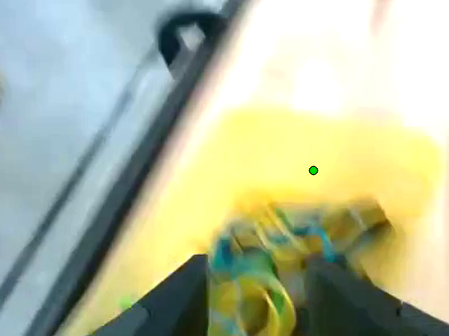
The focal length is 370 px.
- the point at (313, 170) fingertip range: 13 centimeters.
